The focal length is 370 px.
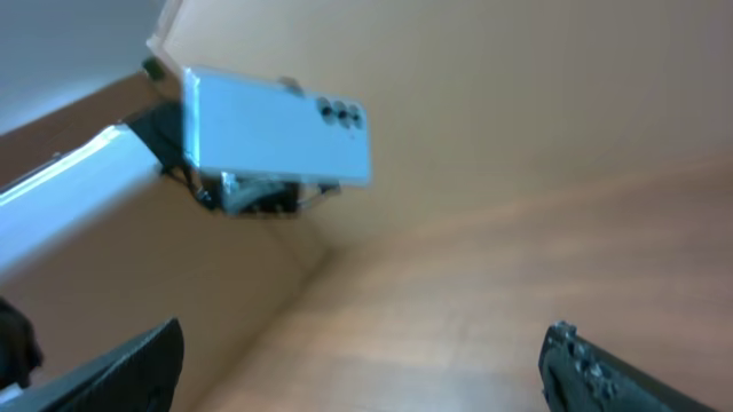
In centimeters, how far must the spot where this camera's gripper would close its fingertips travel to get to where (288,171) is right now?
18.7

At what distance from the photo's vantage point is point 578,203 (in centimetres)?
60.8

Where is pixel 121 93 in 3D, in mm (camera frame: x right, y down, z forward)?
(-645, -300, 986)

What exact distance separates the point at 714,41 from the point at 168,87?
116.9 cm

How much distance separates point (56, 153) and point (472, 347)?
0.994 m

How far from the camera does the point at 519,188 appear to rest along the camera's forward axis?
2.388ft

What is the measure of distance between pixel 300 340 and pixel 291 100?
664mm

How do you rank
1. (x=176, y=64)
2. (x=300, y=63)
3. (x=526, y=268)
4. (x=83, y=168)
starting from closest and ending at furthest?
(x=83, y=168) < (x=526, y=268) < (x=300, y=63) < (x=176, y=64)

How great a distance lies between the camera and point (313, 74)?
2.728 feet

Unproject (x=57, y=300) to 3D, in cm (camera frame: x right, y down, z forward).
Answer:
(-66.8, 20.9, 80.6)

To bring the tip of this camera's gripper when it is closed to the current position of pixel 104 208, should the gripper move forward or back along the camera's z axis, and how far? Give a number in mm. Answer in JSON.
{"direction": "forward", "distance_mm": 246}

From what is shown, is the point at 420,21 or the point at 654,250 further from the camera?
the point at 420,21

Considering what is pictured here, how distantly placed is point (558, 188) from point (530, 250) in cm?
16.8

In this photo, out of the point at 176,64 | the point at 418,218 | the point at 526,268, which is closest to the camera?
the point at 526,268

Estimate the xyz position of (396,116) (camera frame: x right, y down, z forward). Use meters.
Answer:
(0.072, -0.187, 0.781)

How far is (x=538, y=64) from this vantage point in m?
0.576

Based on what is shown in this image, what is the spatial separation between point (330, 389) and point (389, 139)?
0.514 m

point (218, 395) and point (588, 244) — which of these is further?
point (218, 395)

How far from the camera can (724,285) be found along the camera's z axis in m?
0.360

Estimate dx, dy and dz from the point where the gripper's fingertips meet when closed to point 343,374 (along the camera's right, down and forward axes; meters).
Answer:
(-0.033, 0.250, 0.527)

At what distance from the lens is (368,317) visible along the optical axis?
72.6cm

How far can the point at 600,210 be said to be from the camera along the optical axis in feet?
1.842

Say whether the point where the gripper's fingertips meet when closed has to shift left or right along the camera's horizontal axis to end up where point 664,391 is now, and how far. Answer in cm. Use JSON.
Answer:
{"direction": "right", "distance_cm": 5.1}

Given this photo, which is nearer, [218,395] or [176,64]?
[218,395]

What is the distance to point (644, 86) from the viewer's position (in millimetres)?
521

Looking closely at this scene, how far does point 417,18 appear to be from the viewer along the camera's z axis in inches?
24.91

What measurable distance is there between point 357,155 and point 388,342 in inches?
16.56
